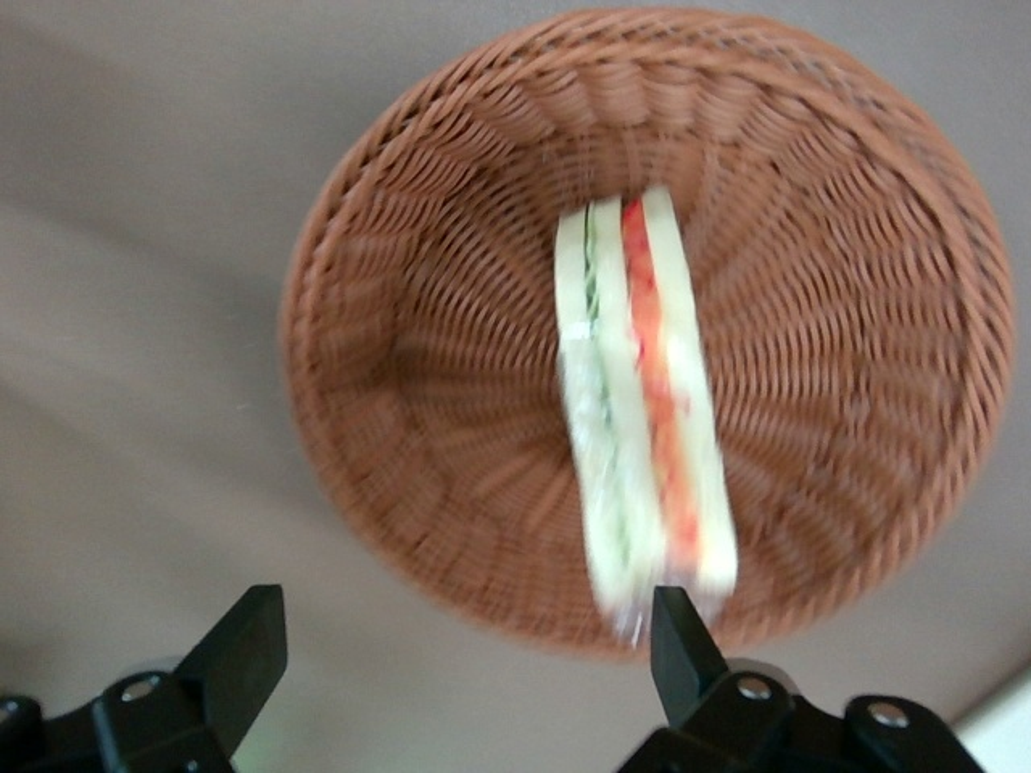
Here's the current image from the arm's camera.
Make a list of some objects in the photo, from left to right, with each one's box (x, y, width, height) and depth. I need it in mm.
1. brown wicker basket: [282, 10, 731, 644]; 267 mm
2. wrapped sandwich: [554, 188, 184, 456]; 219 mm

